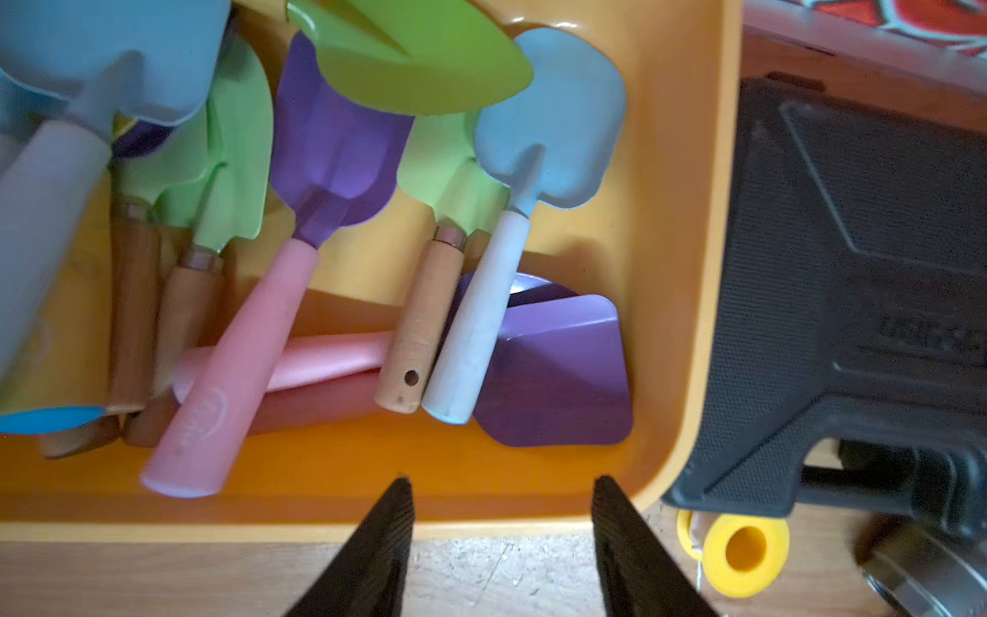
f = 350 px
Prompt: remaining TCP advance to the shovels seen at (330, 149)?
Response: Around 4.9 inches to go.

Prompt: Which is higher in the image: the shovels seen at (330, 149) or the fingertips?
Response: In the image, the shovels seen at (330, 149) appears higher than the fingertips.

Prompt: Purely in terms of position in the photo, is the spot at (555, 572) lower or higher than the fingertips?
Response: In the photo, the spot at (555, 572) appears lower than the fingertips.

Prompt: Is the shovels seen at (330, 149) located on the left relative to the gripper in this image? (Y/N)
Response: Y.

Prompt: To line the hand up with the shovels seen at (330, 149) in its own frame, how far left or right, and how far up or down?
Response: It's 3.4 inches left and 2.8 inches up in the gripper's frame.

